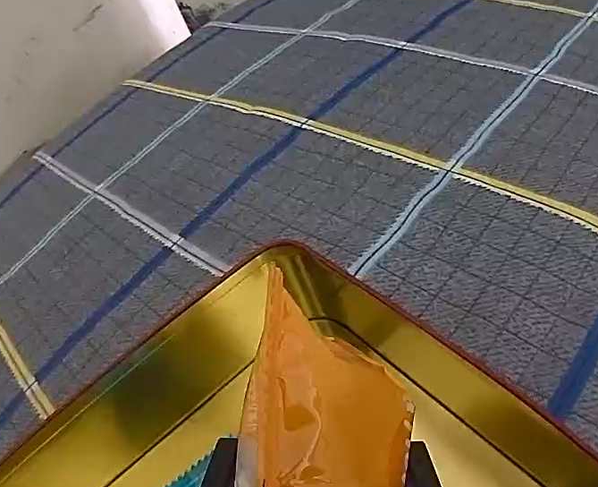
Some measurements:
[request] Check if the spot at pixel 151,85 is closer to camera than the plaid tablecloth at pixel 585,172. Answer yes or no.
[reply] no
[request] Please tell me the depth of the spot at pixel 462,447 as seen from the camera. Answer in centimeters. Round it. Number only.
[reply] 17
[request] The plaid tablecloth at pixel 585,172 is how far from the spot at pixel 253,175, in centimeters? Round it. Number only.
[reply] 18
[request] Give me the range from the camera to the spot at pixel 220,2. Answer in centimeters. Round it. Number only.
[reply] 89
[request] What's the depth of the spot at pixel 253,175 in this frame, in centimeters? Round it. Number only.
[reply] 32
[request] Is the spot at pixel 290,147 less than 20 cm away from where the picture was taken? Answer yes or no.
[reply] no
